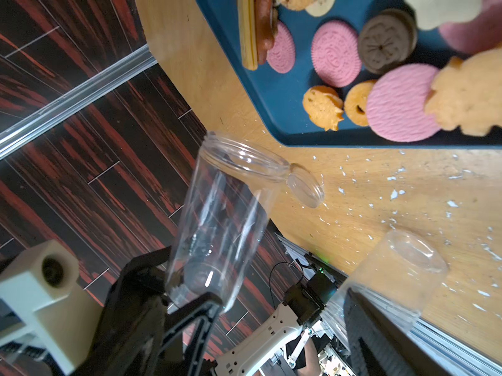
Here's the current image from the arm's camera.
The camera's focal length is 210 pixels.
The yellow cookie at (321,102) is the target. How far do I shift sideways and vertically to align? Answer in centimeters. 5.7 centimetres to the right, 6.8 centimetres up
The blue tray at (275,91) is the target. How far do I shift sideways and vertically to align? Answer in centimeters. 2.6 centimetres to the right, 7.0 centimetres up
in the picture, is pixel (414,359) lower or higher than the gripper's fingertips lower
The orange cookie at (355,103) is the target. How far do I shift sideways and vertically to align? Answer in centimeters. 7.9 centimetres to the right, 6.8 centimetres up
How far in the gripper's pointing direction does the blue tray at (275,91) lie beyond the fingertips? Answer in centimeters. 20.3 centimetres
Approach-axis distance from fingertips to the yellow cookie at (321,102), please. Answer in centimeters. 12.5 centimetres
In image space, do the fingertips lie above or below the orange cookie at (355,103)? below
